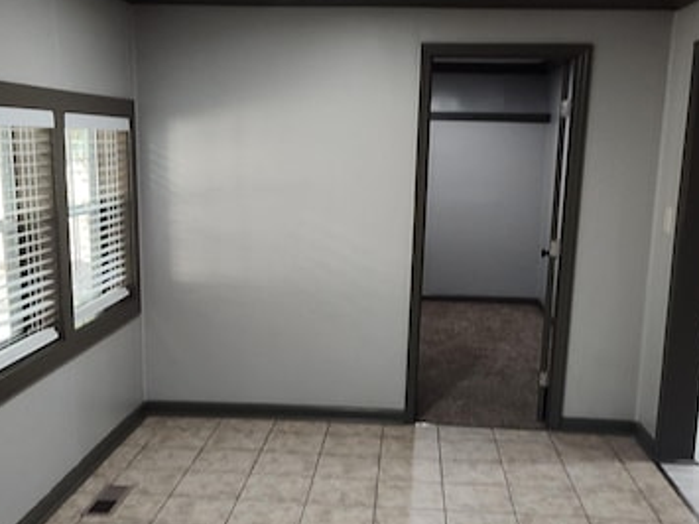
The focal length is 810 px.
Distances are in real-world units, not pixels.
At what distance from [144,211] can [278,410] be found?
145 centimetres

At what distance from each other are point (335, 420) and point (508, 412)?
1.11m

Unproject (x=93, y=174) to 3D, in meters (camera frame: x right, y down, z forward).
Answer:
(-1.32, -0.45, 4.19)

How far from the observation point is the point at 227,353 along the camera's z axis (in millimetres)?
4915

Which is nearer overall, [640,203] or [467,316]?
[640,203]

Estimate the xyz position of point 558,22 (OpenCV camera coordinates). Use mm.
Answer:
(1143, -1304, 4535)

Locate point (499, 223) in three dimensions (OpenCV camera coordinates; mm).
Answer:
(1585, -398, 8616)

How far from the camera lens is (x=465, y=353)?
6.55 m

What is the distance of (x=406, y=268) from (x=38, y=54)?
229 centimetres

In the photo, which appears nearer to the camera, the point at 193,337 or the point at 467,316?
the point at 193,337

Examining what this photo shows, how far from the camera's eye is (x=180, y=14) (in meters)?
4.64

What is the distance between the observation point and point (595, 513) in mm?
3736

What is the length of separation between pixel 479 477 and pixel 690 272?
151 centimetres

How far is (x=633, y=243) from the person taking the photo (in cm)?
466

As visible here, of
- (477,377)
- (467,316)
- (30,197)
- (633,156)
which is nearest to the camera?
(30,197)

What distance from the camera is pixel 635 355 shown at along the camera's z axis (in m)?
4.73

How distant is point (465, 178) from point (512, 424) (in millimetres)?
4138

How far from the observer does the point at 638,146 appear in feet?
15.1

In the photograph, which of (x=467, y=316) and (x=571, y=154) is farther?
(x=467, y=316)

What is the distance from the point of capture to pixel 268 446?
14.8 feet

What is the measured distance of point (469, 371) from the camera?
6.02 metres

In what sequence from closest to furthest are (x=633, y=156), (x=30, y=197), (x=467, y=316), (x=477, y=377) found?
(x=30, y=197)
(x=633, y=156)
(x=477, y=377)
(x=467, y=316)

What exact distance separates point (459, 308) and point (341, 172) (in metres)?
3.99
